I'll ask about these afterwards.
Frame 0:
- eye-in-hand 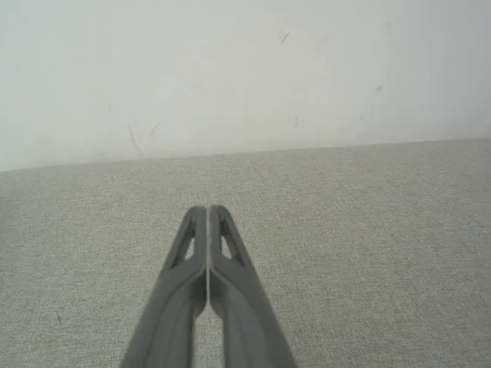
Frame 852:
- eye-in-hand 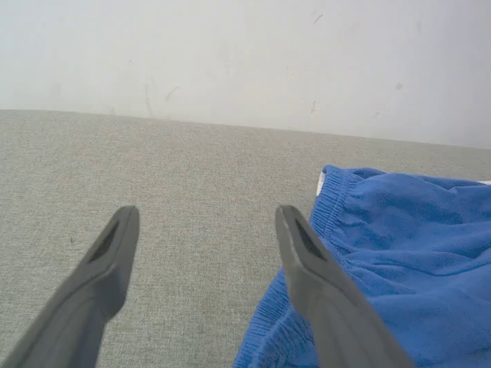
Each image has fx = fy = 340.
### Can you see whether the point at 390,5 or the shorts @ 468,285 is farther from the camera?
the point at 390,5

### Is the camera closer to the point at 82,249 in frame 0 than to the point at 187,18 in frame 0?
yes

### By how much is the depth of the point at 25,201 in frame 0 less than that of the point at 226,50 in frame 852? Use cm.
13.3 centimeters

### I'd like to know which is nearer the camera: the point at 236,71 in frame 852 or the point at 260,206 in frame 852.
the point at 260,206 in frame 852

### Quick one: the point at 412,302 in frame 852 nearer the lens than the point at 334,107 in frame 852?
yes

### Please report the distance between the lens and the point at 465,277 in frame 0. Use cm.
26.4 centimeters

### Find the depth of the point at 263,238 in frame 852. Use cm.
25.0 centimeters

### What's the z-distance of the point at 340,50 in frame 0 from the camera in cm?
49.2 centimeters

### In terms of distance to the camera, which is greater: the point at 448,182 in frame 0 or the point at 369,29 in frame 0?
the point at 369,29 in frame 0

